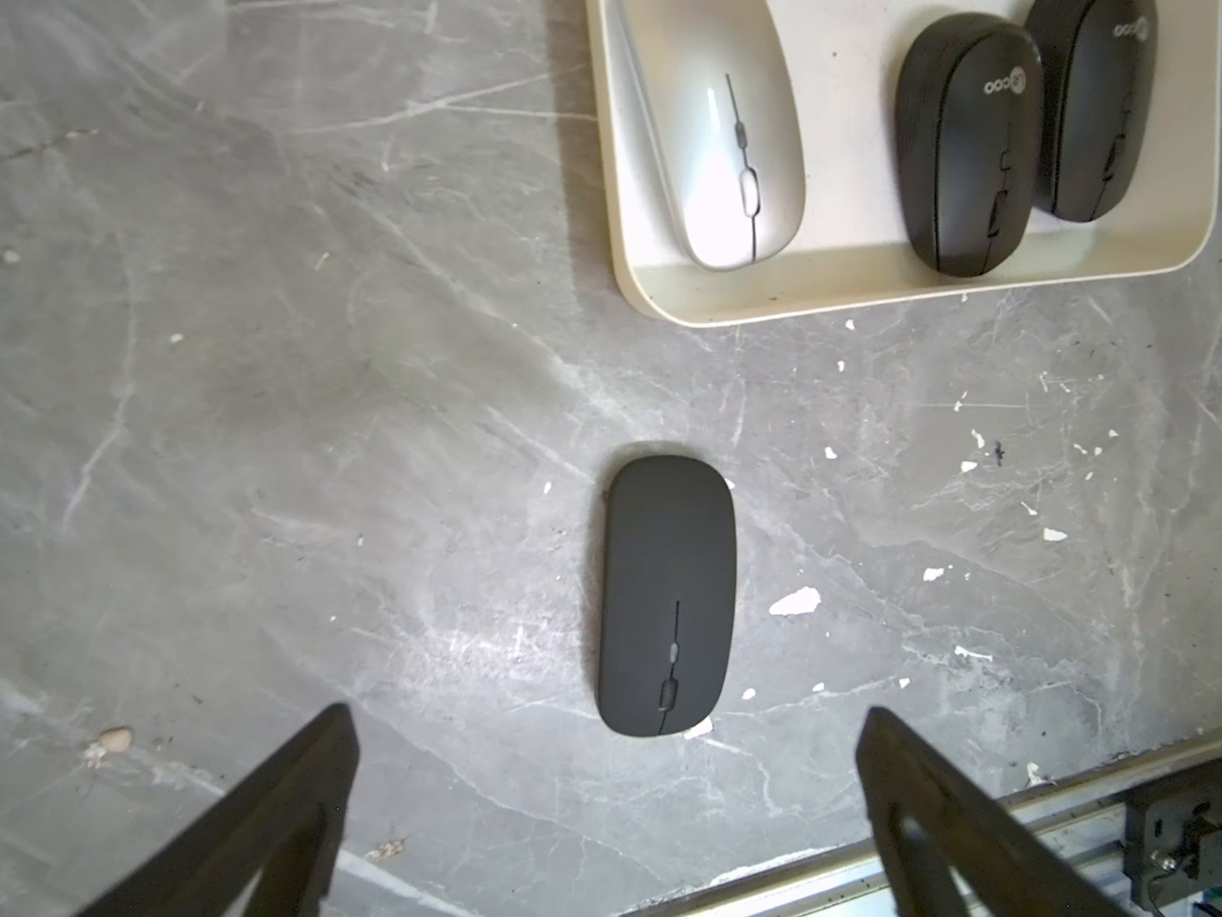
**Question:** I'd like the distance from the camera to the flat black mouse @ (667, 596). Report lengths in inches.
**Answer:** 7.8 in

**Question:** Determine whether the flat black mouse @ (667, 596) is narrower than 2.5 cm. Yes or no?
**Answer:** no

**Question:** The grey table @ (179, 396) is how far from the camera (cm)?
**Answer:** 17.8 cm

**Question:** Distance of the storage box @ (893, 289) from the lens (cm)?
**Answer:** 23.3 cm

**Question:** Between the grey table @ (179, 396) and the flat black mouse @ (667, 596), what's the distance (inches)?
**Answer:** 7.4 in

